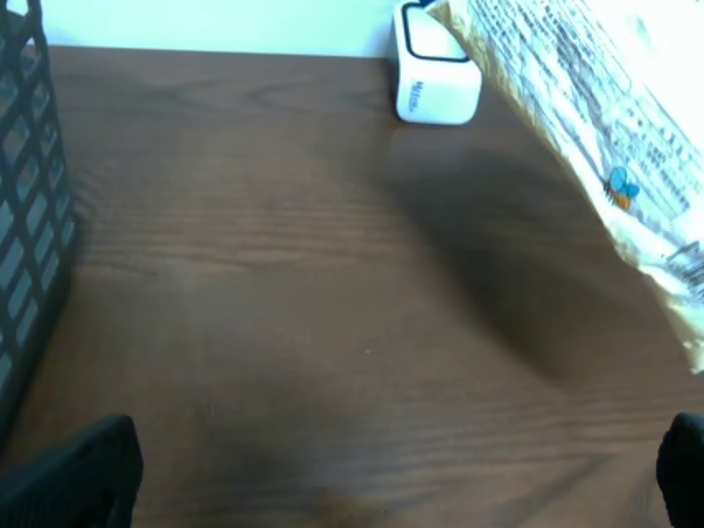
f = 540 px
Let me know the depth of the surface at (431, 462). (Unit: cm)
Roughly 31.2 centimeters.
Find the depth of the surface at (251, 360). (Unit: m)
I'd say 0.345 meters.
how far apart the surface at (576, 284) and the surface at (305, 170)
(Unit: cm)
About 25.4 centimeters apart.
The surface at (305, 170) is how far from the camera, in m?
Close to 0.487 meters.
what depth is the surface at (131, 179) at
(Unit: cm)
Close to 44.9 centimeters.
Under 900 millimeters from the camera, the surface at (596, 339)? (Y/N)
Y
